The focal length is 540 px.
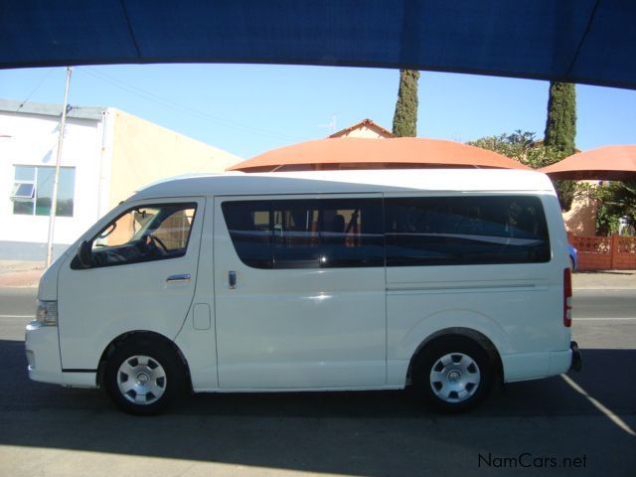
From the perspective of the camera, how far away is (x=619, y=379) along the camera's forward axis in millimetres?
6074

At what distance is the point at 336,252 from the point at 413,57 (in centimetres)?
218

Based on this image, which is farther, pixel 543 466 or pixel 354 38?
pixel 354 38

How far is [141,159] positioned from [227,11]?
17.7 m

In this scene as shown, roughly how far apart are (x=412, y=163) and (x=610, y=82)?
539 centimetres

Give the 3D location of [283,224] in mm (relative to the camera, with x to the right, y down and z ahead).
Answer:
(-306, -129, 4793)

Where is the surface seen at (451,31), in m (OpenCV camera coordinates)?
(1.26, -1.95, 5.05)

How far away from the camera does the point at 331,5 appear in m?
4.83

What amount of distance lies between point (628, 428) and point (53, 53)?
639 centimetres

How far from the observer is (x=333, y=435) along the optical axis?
14.7 ft

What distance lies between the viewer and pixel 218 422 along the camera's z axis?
15.6 ft

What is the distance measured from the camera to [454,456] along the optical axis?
407 centimetres

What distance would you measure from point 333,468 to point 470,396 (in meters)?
1.61

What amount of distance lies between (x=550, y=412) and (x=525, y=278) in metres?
1.32

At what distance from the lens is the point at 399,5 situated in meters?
4.85

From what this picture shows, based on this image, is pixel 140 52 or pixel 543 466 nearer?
pixel 543 466

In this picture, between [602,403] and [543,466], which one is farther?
[602,403]

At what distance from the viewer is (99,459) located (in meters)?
4.03

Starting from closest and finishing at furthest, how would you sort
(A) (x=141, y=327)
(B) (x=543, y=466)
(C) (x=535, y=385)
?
(B) (x=543, y=466) → (A) (x=141, y=327) → (C) (x=535, y=385)

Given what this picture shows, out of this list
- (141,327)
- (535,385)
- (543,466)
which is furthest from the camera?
(535,385)

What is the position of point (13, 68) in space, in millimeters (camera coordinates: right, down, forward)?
(-3125, -1749, 5504)

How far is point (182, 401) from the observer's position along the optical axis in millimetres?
5242

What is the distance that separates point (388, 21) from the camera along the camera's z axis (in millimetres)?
4977
